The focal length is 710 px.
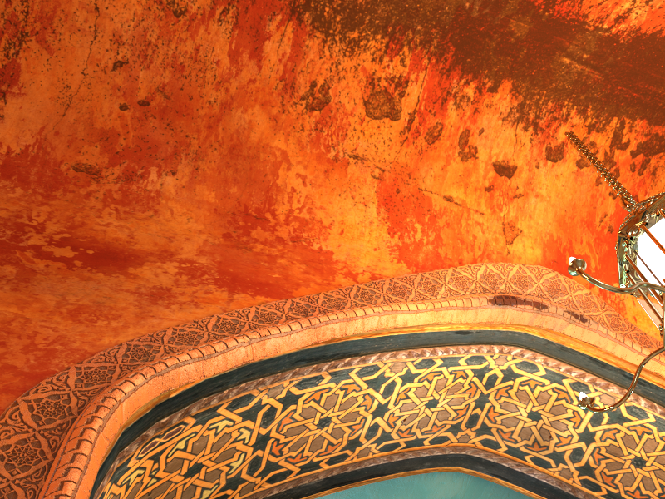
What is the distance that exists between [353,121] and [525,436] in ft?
6.87

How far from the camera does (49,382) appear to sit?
250 cm

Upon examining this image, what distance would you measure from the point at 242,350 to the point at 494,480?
87.3 inches

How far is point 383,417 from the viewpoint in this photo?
376 centimetres

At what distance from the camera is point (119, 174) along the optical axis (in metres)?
3.66

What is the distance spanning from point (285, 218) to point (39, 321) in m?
1.31

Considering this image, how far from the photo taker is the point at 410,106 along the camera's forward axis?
160 inches

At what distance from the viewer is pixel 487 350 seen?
3808mm

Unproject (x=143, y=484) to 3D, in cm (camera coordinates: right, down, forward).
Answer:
(-69, 90, 282)

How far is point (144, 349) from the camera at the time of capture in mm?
2765

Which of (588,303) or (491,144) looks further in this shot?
(491,144)

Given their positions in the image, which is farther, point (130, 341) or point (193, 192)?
point (193, 192)

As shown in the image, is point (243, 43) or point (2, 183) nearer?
point (2, 183)

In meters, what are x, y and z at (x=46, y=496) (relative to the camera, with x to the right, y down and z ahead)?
(-0.74, 0.66, 2.03)

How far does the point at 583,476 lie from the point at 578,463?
0.09 m

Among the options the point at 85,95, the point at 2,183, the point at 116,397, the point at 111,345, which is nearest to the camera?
the point at 116,397

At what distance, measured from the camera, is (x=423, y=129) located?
13.4ft

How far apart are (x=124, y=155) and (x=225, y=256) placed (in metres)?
0.70

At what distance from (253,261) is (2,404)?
54.6 inches

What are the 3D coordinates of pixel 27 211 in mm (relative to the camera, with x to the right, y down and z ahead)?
(-1272, -143, 3404)

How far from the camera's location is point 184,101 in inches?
153

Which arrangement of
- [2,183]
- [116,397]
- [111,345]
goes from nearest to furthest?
[116,397]
[111,345]
[2,183]

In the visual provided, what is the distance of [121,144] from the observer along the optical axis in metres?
3.74
